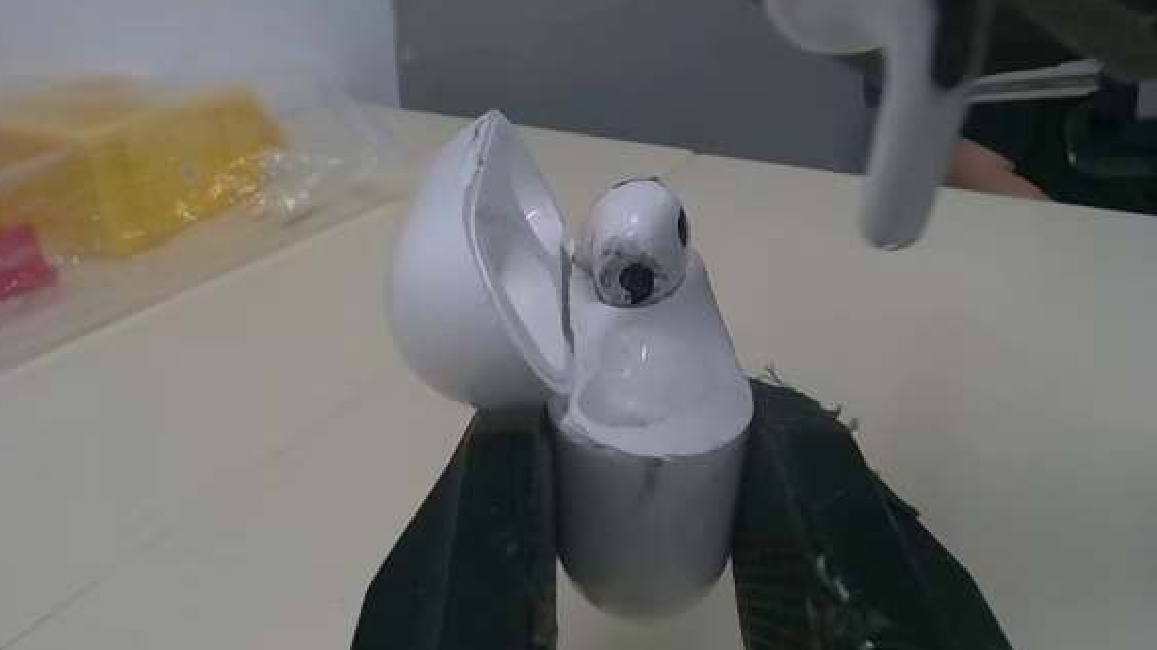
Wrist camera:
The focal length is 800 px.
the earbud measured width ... 1.2 cm
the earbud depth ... 7.8 cm
